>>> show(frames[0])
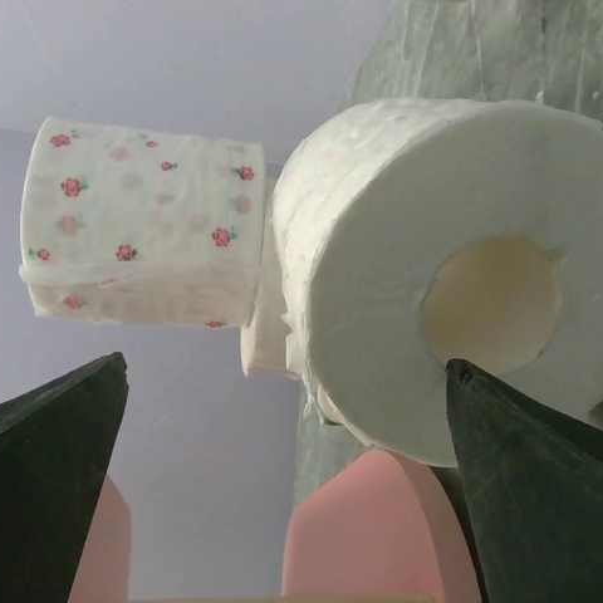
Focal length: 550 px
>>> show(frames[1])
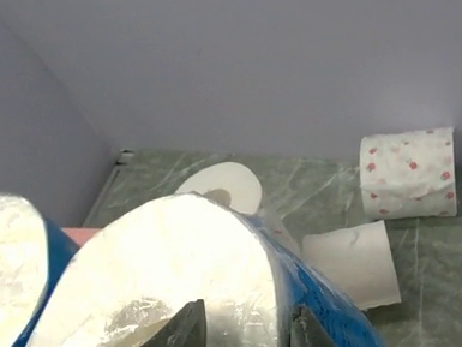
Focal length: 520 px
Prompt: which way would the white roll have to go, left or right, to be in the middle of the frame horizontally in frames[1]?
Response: left

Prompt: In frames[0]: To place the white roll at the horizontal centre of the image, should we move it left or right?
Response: right

